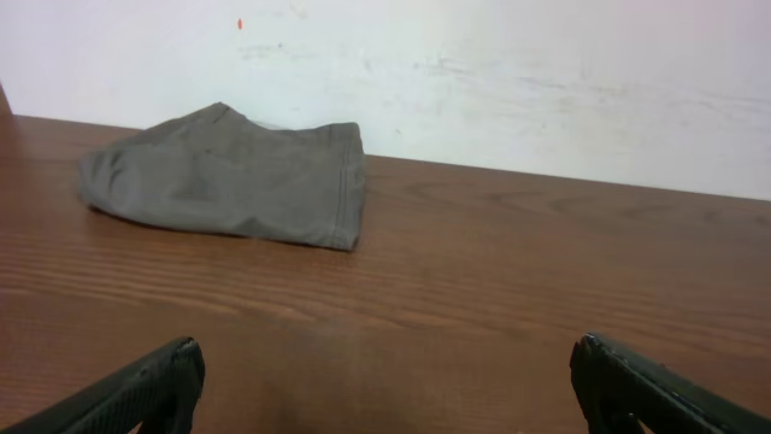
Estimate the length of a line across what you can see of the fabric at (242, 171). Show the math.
Actual size ≈ 28.4 cm
Edges: (90, 153), (364, 186)
Size in the image = √((364 − 90)² + (186 − 153)²) = 276 px
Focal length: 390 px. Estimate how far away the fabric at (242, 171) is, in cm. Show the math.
Distance from the camera = focal length × actual size / size in the image = 390 × 28.4 / 276 = 40.1 cm
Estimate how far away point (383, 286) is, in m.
0.360
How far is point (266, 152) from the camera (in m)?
0.493
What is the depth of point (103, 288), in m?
0.314
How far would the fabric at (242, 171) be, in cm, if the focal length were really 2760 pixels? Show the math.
Distance from the camera = focal length × actual size / size in the image = 2760 × 28.4 / 276 = 284.0 cm
